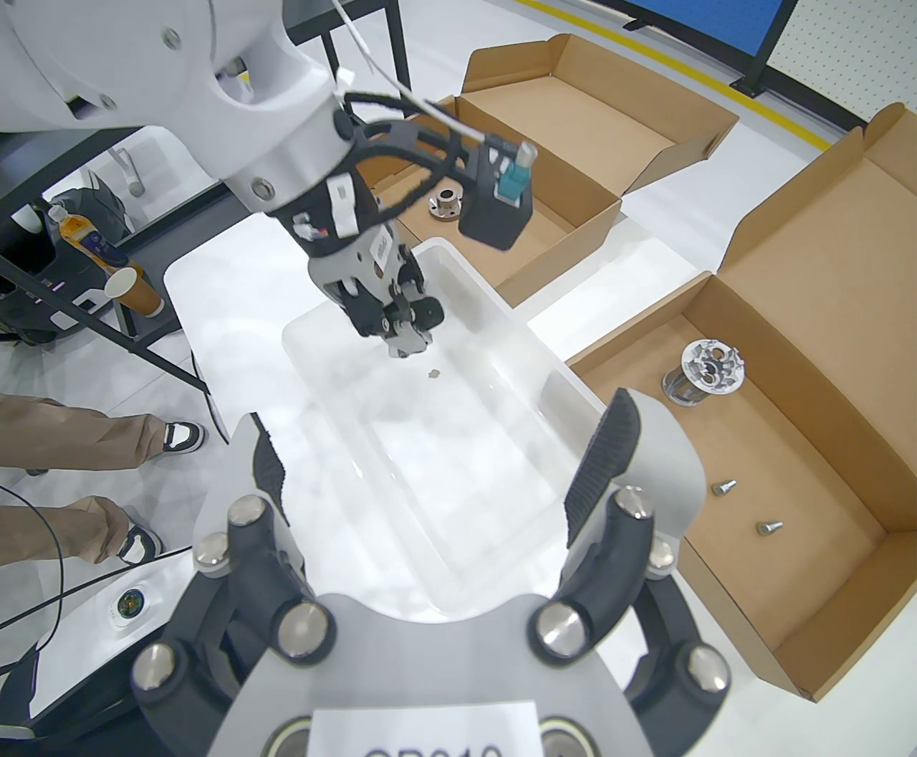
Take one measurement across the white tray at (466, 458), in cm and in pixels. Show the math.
True span ≈ 25.2 cm
Opposite edges: (349, 509), (539, 341)
Apparent span = sqrt((539 - 349)^2 + (509 - 341)^2) = 254 px
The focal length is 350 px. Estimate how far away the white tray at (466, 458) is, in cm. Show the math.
Distance from the camera = focal length * true span / apparent span = 350 * 25.2 / 254 = 34.7 cm
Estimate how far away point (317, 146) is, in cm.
15.8
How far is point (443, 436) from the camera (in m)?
0.37
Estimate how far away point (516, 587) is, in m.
0.31
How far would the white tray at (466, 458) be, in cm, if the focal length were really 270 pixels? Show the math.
Distance from the camera = focal length * true span / apparent span = 270 * 25.2 / 254 = 26.8 cm
